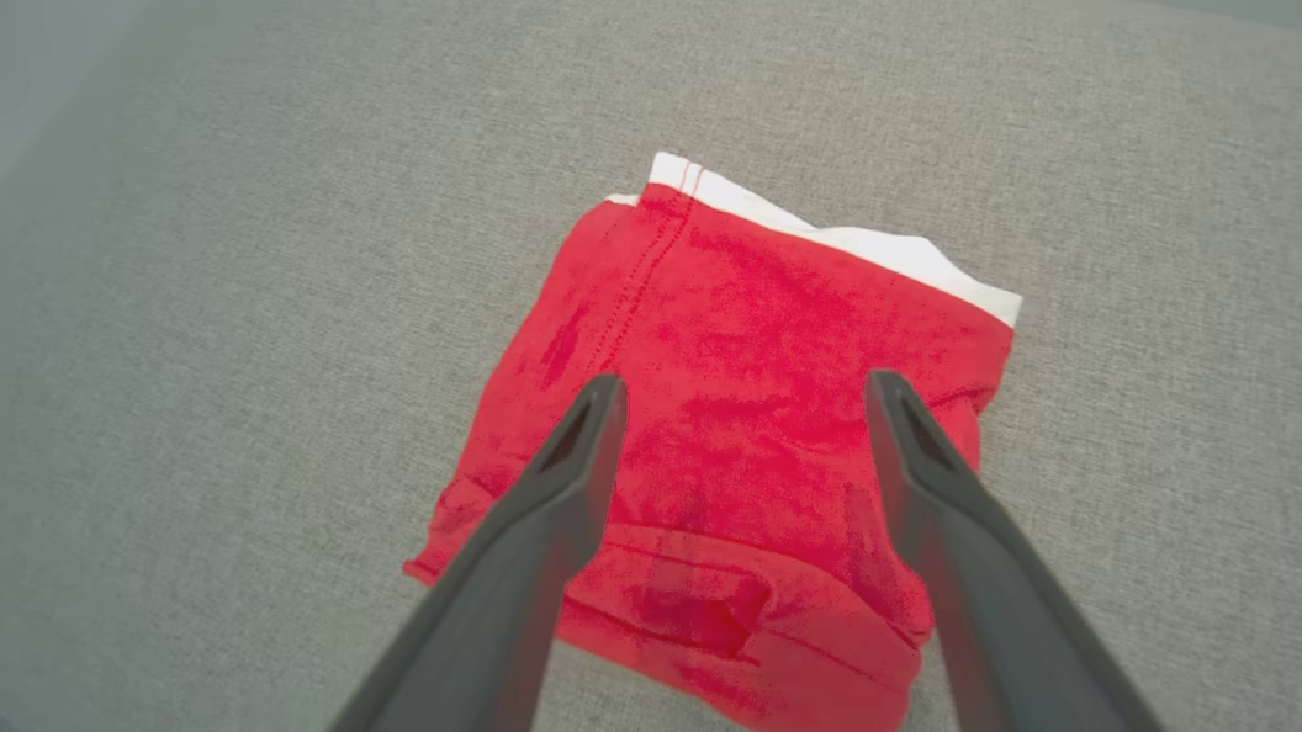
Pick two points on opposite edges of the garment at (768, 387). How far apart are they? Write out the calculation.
Physical size ≈ 14.0 cm
Opposite edges: (642, 672), (839, 229)
Size in the image = √((839 - 642)² + (672 - 229)²) = 485 px
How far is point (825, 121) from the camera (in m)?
0.274
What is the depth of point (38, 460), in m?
0.275
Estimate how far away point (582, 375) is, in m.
0.193
